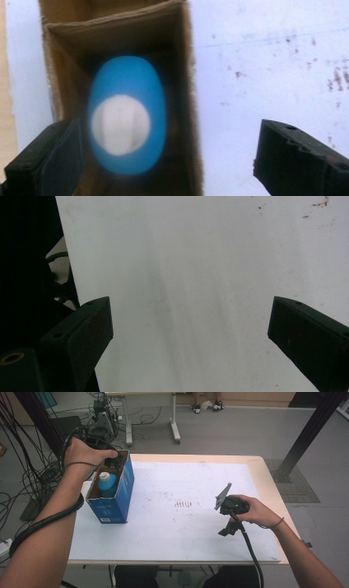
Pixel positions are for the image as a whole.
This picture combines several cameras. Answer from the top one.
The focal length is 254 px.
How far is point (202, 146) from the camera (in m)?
0.33
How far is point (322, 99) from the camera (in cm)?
32.1
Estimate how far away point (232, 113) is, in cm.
32.9
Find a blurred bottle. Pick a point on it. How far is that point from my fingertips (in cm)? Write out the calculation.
Where the fingertips would meet: pixel (166, 131), depth: about 11.2 cm
Blurred bottle: pixel (126, 117), depth: about 13.9 cm
Ahead = object depth - fingertip depth = 13.9 - 11.2 = 2.7 cm
Right of the fingertips: about -1.9 cm
Down from the fingertips: about -0.6 cm
Straight-line distance = sqrt(ahead^2 + right^2 + down^2) = sqrt(2.7^2 + (-1.9)^2 + (-0.6)^2) = 3.4 cm
